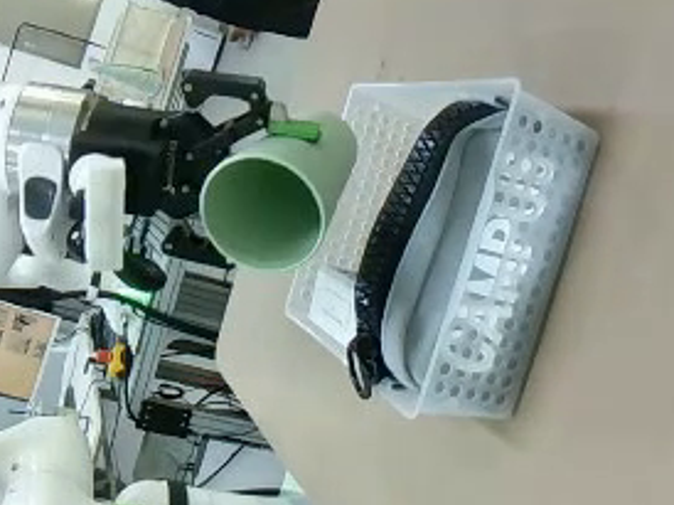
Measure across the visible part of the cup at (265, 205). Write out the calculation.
Physical size ≈ 11.2 cm
Edge pixels: (240, 264), (301, 122)
Apparent size = √((301 - 240)² + (264 - 122)²) = 155 px
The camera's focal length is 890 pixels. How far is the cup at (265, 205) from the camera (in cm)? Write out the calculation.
Distance from the camera = focal length · physical size / apparent size = 890 · 11.2 / 155 = 64.3 cm
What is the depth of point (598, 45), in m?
0.568
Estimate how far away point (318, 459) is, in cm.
83.5
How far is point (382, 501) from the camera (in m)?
0.698
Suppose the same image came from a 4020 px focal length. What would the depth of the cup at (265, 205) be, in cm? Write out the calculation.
Distance from the camera = focal length · physical size / apparent size = 4020 · 11.2 / 155 = 290.5 cm
